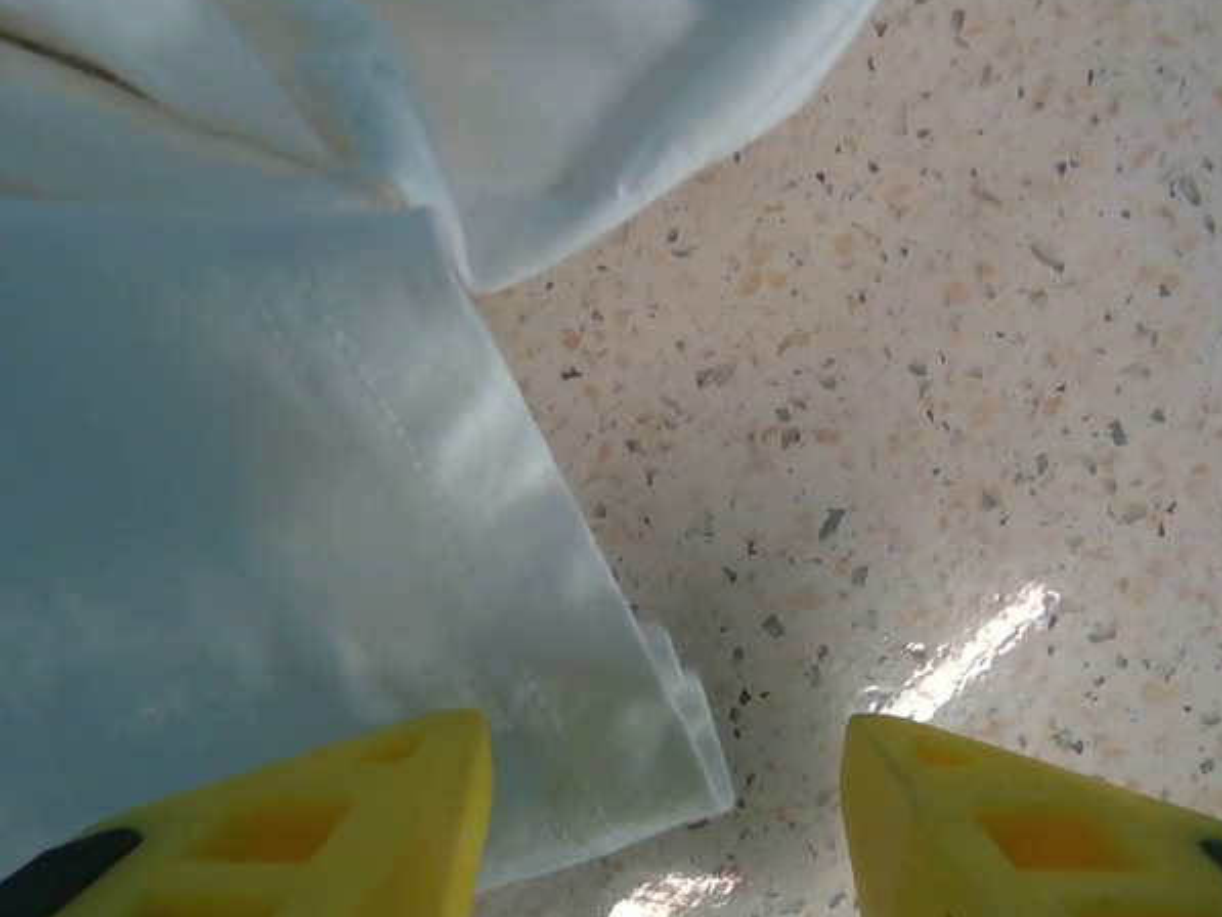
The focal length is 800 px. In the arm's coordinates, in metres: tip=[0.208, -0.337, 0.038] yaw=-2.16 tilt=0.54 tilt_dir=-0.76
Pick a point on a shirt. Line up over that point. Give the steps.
Shirt: pixel (615, 709)
Going straight down, the gripper lands at: (651, 709)
Offset right in the picture ≈ -0.005 m
Offset up in the picture ≈ 0.000 m
Picture right, in the arm's axes = (cos(yaw), sin(yaw)) = (cos(-2.16), sin(-2.16)) = (-0.556, -0.831)
Picture up, in the arm's axes = (-sin(yaw), cos(yaw)) = (0.831, -0.556)
Move = offset right × picture right + offset up × picture up = -0.005 × (-0.556, -0.831) + 0.000 × (0.831, -0.556) = (0.003, 0.004) m
Target = tip + move = (0.208, -0.337) + (0.003, 0.004) = (0.211, -0.333) m
Length of the move = √(0.003² + 0.004²) = 0.005 m
Lined up before moving (within 0.02 m)? 0.005 < 0.02, so yes
